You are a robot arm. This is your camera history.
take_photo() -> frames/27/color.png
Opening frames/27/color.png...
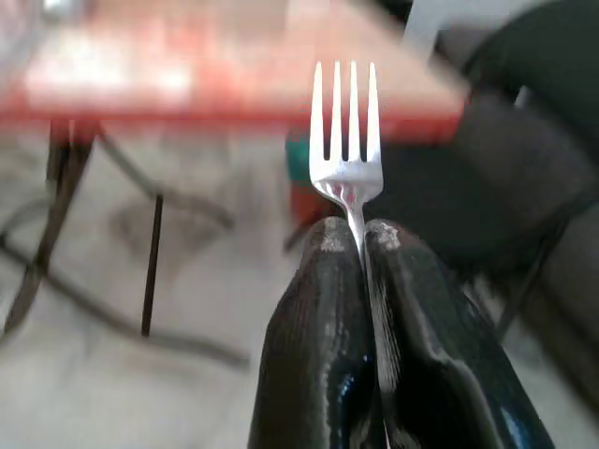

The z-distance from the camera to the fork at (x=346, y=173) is 114mm.
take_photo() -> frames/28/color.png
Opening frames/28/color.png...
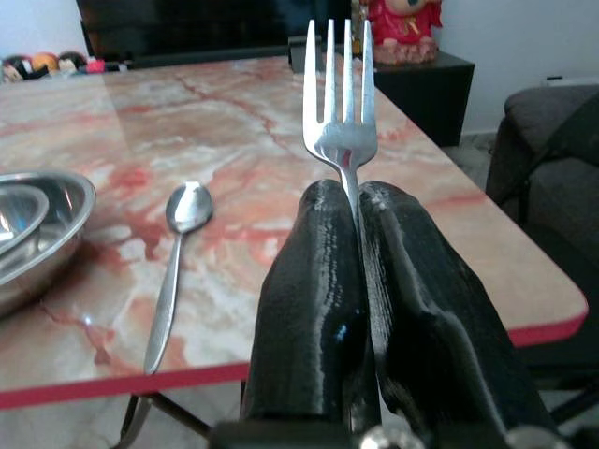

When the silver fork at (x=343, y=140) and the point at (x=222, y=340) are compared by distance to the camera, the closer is the silver fork at (x=343, y=140).
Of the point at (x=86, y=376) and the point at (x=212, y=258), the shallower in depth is the point at (x=86, y=376).
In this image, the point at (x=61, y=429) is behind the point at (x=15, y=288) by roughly 675mm.
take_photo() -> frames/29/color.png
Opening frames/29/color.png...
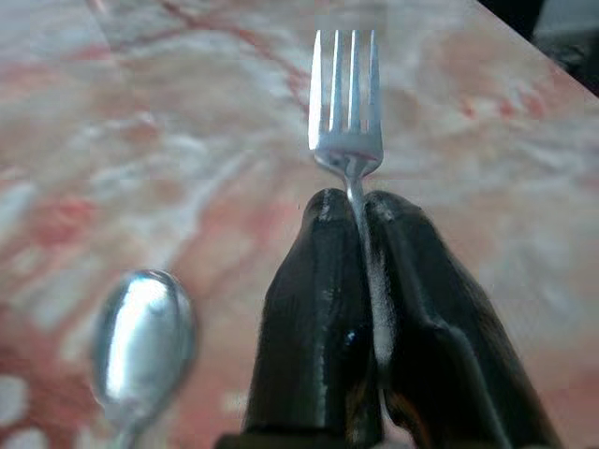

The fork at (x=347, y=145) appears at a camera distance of 119mm.
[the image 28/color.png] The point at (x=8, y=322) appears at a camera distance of 231mm.
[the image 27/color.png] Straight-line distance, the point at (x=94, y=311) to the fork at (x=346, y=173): 713mm.
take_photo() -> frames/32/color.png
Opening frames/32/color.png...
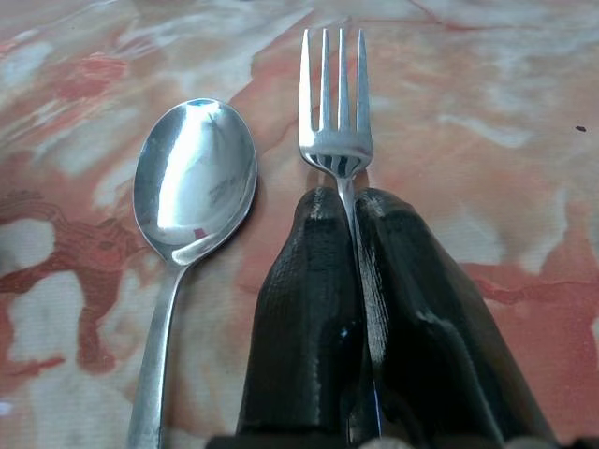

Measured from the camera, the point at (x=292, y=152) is 140mm away.
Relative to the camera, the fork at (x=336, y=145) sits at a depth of 132mm.
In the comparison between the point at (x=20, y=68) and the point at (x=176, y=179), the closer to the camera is the point at (x=176, y=179).
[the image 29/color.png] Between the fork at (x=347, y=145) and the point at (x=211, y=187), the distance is 124mm.
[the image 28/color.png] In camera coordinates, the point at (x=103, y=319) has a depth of 229mm.
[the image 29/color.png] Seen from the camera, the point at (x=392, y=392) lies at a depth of 63mm.
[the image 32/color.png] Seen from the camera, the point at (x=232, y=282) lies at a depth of 106mm.
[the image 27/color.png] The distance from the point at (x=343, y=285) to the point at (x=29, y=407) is 988mm.
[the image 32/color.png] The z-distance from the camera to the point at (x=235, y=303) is 103mm.
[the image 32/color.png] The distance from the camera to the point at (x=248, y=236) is 112mm.
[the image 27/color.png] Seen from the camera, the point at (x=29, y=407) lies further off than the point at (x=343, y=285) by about 715mm.
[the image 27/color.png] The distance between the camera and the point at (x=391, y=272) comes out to 68mm.
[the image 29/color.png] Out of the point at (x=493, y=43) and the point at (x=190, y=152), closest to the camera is the point at (x=190, y=152).
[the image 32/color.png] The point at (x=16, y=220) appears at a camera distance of 124mm.
